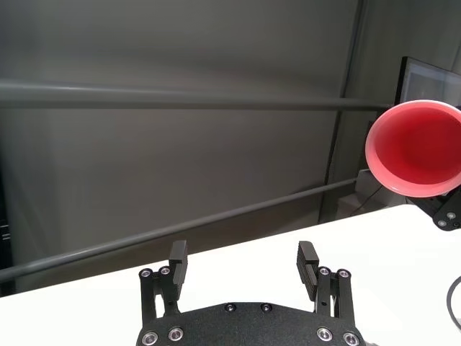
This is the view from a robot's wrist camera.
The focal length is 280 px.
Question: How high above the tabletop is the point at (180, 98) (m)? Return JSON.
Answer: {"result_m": 0.224}

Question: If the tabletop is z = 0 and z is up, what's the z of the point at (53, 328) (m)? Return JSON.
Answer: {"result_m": 0.000}

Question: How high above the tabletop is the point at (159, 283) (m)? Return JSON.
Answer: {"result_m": 0.169}

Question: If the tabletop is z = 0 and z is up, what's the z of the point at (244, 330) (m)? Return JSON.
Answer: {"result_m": 0.187}

